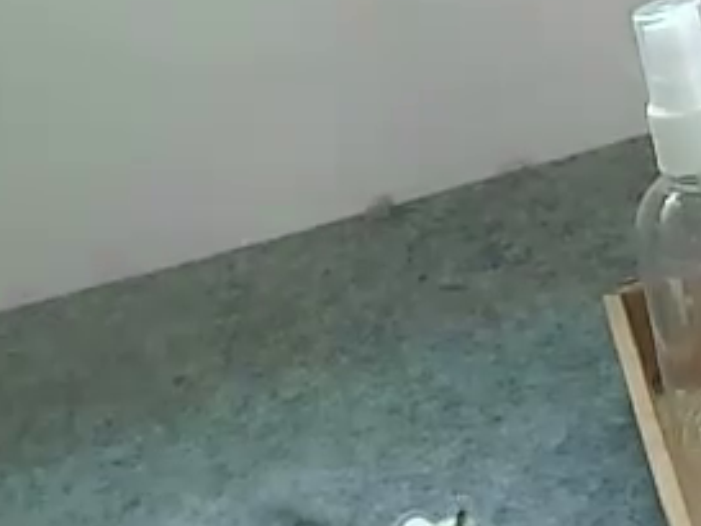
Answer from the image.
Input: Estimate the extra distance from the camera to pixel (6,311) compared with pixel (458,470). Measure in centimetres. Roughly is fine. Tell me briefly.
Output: Along the optical axis, pixel (6,311) is offset behind pixel (458,470) by 18 centimetres.
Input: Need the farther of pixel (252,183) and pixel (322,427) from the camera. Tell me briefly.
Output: Of pixel (252,183) and pixel (322,427), the one with the larger depth is pixel (252,183).
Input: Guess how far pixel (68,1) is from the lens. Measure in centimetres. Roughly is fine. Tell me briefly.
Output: The estimated depth of pixel (68,1) from the camera is 48 centimetres.
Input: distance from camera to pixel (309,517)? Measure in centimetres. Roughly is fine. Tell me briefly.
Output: Relative to the camera, pixel (309,517) sits at a depth of 38 centimetres.
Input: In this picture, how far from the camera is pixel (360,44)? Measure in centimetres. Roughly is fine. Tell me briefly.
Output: The camera sees pixel (360,44) at a depth of 49 centimetres.
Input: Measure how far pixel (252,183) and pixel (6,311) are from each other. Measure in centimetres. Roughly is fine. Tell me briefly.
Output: Straight-line distance, pixel (252,183) to pixel (6,311): 13 centimetres.
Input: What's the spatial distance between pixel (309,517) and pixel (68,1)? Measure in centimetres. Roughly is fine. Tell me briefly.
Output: Taking depth into account, pixel (309,517) and pixel (68,1) are 23 centimetres apart.
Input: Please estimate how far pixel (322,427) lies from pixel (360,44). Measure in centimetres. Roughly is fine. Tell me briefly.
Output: As the crow flies, pixel (322,427) to pixel (360,44) is 17 centimetres.
